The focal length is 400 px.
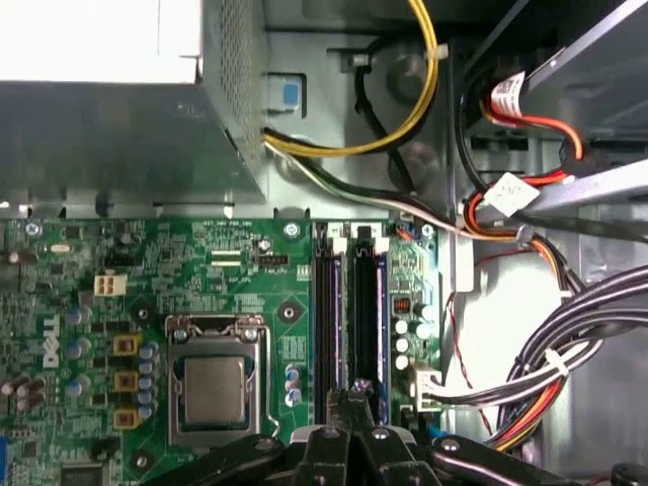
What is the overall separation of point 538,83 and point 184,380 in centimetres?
20.8

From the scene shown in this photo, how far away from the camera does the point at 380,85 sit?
0.754ft

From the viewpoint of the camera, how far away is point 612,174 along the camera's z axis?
4.36 inches

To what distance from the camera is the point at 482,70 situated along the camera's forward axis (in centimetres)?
16.8

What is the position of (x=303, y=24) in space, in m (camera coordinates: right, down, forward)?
(-0.011, -0.125, 0.222)

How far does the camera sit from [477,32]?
22.4 centimetres

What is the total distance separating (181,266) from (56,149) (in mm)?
104

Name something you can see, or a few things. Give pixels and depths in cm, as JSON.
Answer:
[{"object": "processor socket", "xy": [215, 389], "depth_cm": 20.2}]

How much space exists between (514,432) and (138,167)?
17.6 cm

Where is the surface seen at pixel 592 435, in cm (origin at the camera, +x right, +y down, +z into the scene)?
(16.0, 11.1, 23.5)

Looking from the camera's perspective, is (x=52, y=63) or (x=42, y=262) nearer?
(x=52, y=63)

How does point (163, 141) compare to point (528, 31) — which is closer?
point (163, 141)

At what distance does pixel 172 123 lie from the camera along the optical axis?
91 mm

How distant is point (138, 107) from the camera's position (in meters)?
0.082

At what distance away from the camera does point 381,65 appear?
230 millimetres

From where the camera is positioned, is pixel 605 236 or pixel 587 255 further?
pixel 587 255

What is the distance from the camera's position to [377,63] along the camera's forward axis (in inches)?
9.06

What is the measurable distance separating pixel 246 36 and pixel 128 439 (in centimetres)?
19.7
